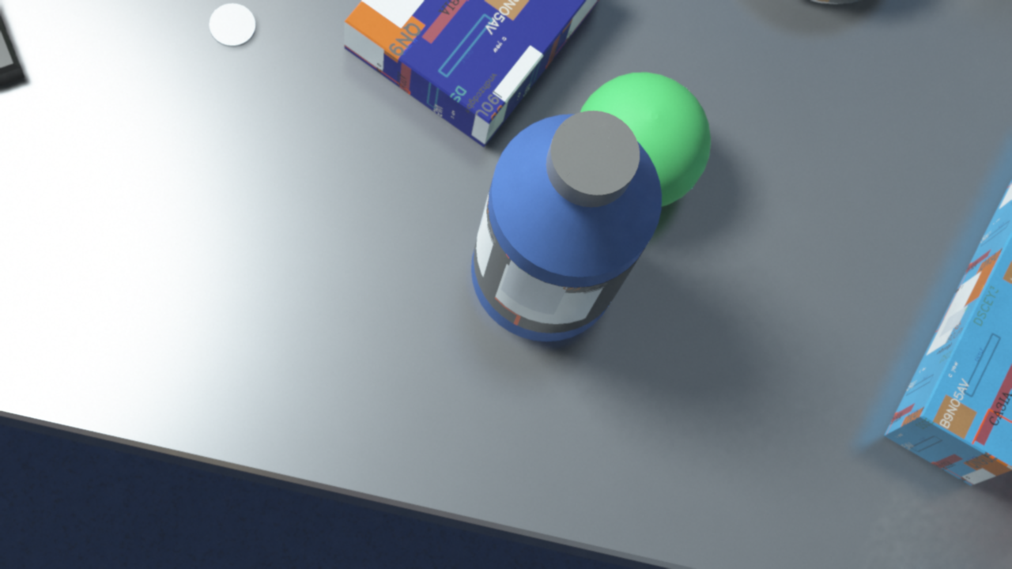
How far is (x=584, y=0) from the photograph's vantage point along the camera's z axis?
0.661 meters

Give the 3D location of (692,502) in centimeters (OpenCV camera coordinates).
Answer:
(7.6, 8.9, 63.7)

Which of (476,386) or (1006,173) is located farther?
(1006,173)

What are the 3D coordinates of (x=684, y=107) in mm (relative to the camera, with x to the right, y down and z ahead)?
(71, -71, 625)

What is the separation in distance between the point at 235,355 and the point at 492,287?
0.110 metres

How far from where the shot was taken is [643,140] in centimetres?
61.8

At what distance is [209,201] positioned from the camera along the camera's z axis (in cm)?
65.1

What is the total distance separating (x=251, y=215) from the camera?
65.2 cm

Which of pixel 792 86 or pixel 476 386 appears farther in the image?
pixel 792 86

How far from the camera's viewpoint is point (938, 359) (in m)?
0.633

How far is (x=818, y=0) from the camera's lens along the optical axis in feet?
2.288

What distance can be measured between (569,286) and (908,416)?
0.162 m

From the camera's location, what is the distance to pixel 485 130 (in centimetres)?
65.1

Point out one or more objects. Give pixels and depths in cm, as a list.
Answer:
- bottle (564,224): 53.9 cm

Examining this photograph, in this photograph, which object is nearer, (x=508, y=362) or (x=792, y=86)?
(x=508, y=362)

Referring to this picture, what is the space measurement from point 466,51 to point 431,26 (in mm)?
18

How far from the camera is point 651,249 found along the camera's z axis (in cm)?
66.5

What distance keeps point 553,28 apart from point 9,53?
226mm
